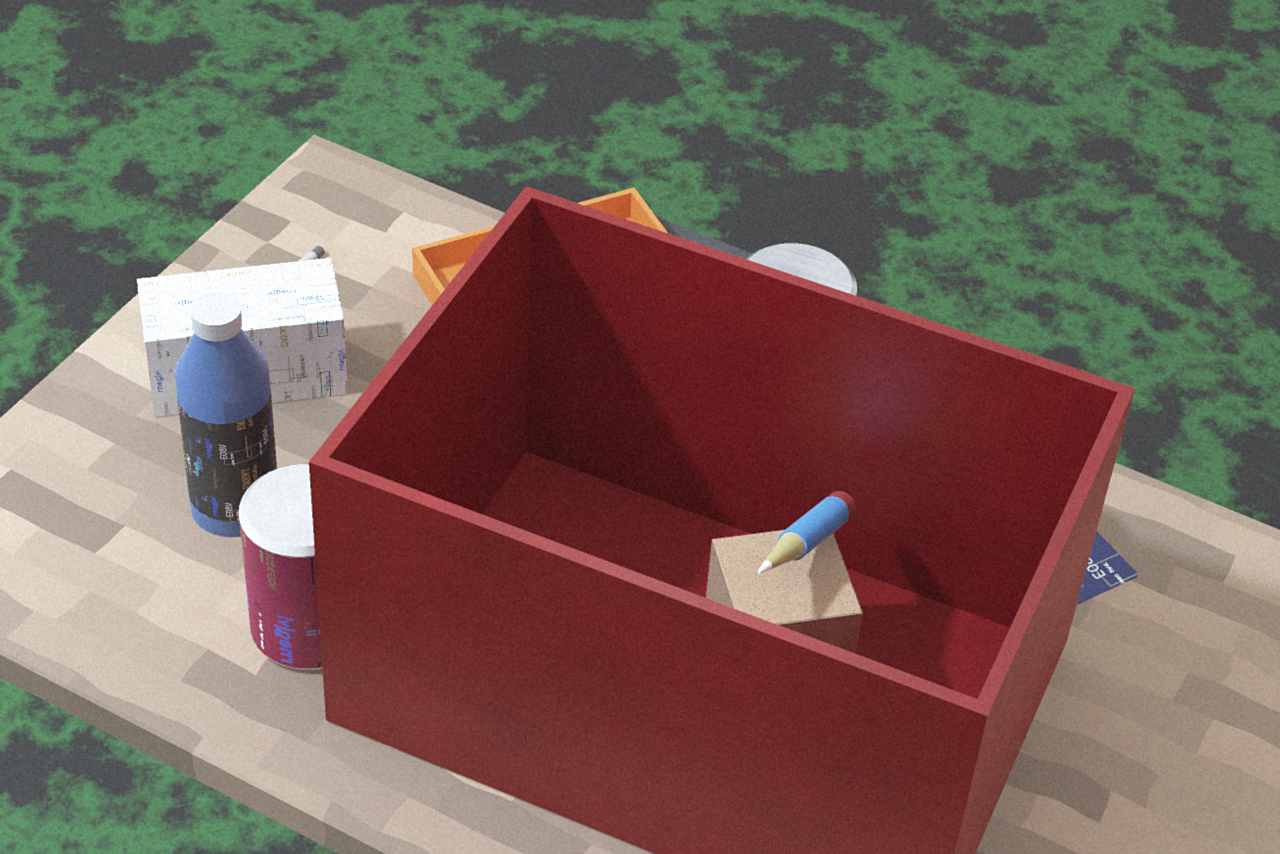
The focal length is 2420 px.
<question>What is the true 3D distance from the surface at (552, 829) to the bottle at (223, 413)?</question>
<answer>approx. 0.32m</answer>
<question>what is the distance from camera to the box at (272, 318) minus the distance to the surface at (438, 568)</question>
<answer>approx. 0.29m</answer>
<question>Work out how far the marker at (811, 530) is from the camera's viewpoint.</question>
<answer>approx. 1.41m</answer>
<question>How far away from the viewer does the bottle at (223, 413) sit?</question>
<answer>approx. 1.46m</answer>
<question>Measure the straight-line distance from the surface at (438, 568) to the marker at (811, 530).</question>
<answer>approx. 0.24m</answer>
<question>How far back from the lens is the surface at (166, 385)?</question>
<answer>approx. 1.59m</answer>
